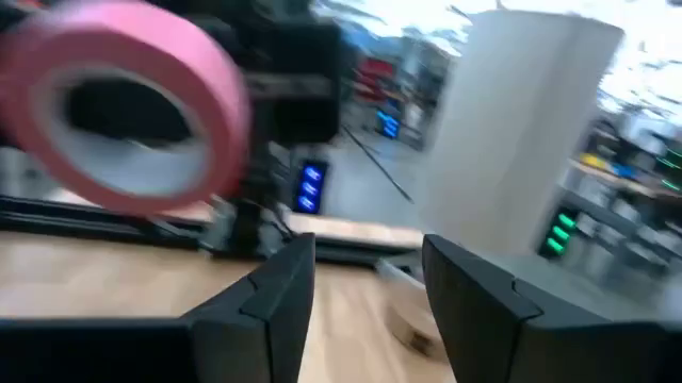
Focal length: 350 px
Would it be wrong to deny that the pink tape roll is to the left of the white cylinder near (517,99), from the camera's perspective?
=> yes
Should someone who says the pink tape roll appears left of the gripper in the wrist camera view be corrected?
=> no
